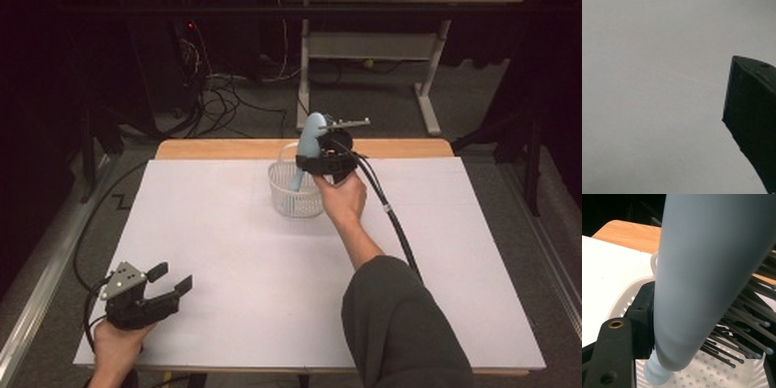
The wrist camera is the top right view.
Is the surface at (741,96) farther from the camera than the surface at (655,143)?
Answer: nope
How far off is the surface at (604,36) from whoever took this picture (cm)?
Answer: Approximately 21.6 cm.
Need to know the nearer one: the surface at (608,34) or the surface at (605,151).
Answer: Should be the surface at (605,151).
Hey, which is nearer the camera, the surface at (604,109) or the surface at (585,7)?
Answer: The surface at (604,109) sits closer.
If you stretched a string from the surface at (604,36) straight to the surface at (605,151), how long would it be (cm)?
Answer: That's roughly 9.5 cm.
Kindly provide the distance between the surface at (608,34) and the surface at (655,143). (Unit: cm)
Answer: About 9.4 cm apart.
